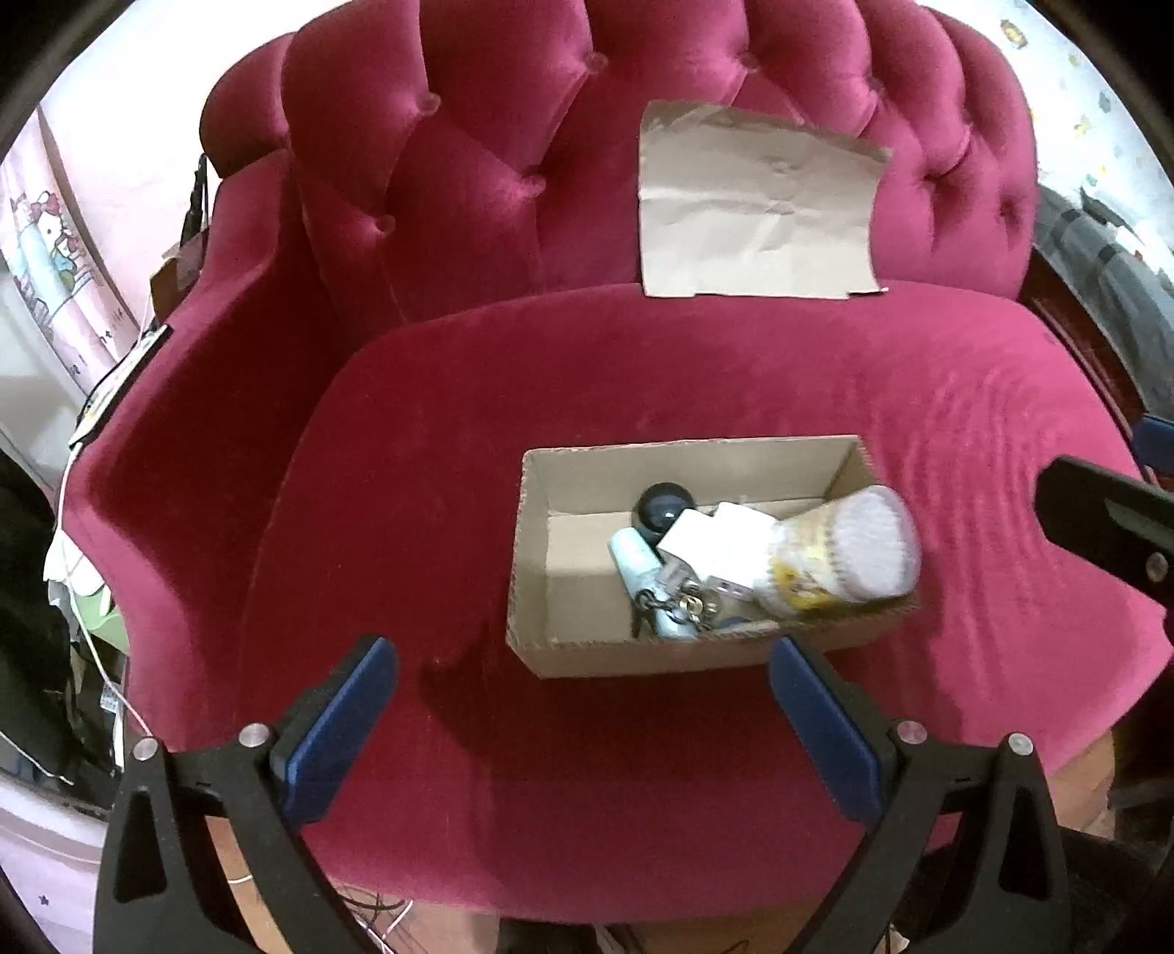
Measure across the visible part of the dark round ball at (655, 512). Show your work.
True size ≈ 3.8 cm
Opposite edges: (639, 529), (682, 486)
Apparent size = √((682 − 639)² + (529 − 486)²) = 61 px
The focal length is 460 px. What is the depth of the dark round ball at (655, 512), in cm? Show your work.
Distance from the camera = focal length × true size ÷ apparent size = 460 × 3.8 ÷ 61 = 28.7 cm
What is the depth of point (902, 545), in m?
0.184
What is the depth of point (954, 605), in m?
0.239
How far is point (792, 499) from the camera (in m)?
0.299
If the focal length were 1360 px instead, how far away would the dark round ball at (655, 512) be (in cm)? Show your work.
Distance from the camera = focal length × true size ÷ apparent size = 1360 × 3.8 ÷ 61 = 84.7 cm
